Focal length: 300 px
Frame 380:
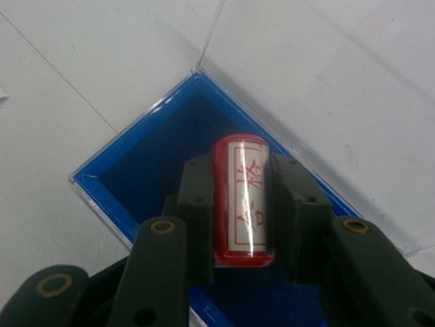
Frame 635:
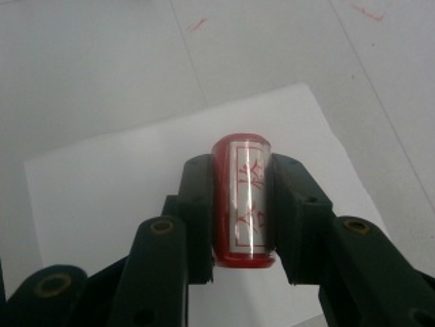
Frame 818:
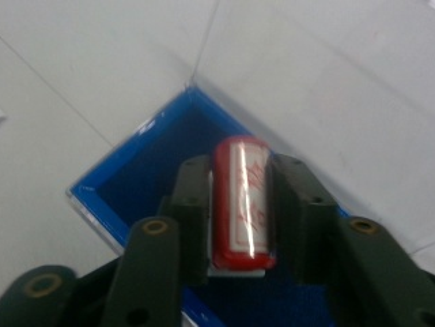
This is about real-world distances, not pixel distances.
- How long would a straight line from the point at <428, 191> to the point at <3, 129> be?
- Estimated: 24.1cm.
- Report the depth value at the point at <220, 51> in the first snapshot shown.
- The camera is 17.9cm from the point at <220, 51> in the first snapshot shown.
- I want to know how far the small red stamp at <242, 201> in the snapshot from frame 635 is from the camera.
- 8.8cm.
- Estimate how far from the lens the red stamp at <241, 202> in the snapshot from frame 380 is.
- It's about 8.7cm away.
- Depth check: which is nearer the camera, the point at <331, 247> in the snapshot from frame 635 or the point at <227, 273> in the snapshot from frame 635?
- the point at <331, 247> in the snapshot from frame 635
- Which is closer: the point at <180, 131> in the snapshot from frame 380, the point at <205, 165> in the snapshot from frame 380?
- It's the point at <205, 165> in the snapshot from frame 380.
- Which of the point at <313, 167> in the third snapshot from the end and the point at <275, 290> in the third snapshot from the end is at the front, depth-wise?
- The nearer one is the point at <275, 290> in the third snapshot from the end.
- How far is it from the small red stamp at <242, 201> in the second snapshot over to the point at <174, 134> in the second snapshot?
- Looks like 6.8cm.
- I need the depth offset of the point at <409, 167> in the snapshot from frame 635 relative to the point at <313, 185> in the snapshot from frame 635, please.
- by 7.1cm
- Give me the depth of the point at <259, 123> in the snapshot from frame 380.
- 16.8cm.
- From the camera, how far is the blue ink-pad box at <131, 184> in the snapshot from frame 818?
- I'd say 14.1cm.
